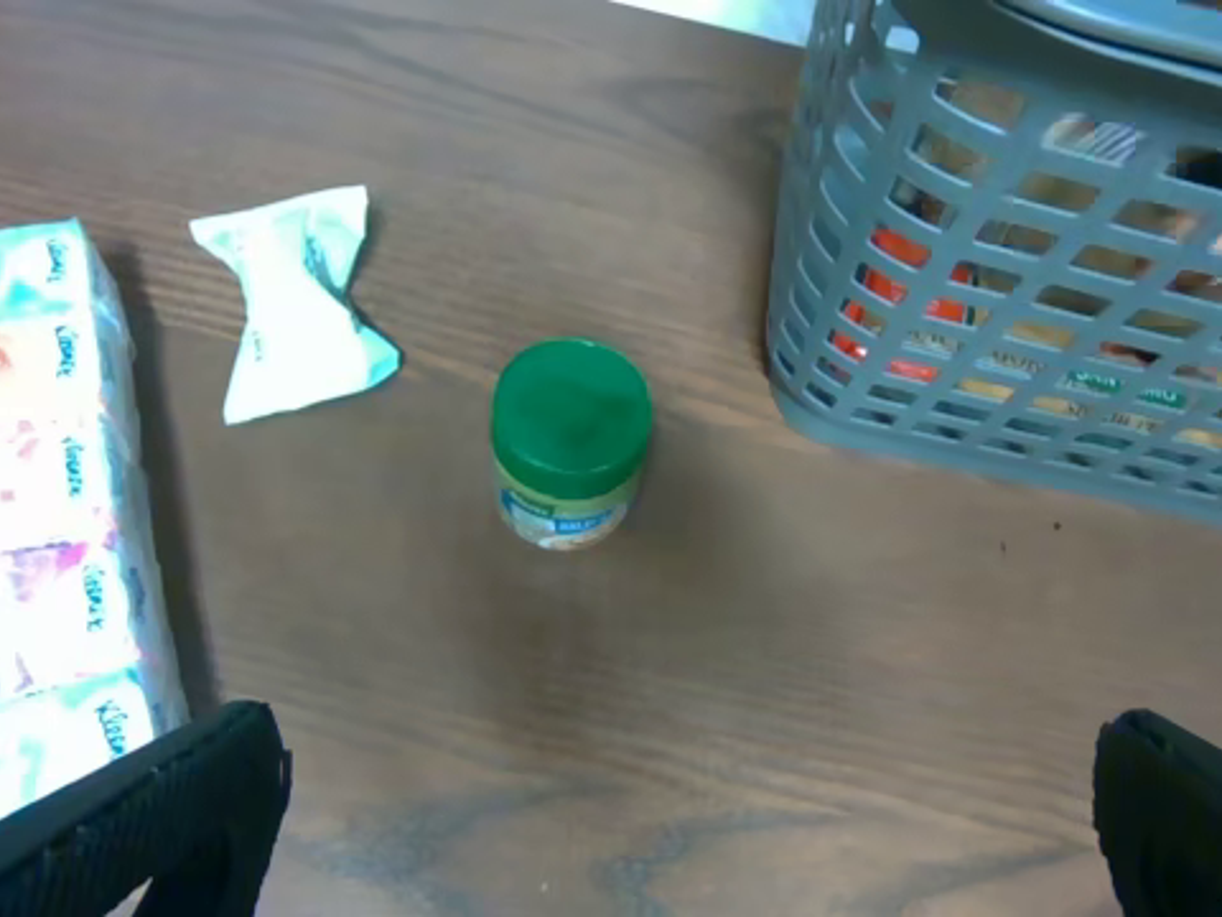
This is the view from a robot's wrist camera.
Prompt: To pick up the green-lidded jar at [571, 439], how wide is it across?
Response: The green-lidded jar at [571, 439] is approximately 6.2 cm in width.

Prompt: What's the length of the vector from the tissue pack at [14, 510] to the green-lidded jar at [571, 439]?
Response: As the crow flies, the tissue pack at [14, 510] to the green-lidded jar at [571, 439] is 20.8 cm.

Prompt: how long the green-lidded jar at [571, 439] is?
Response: The overall length of the green-lidded jar at [571, 439] works out to 9.6 cm.

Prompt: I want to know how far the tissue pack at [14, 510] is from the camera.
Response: In this image, the depth of the tissue pack at [14, 510] is roughly 30.4 cm.

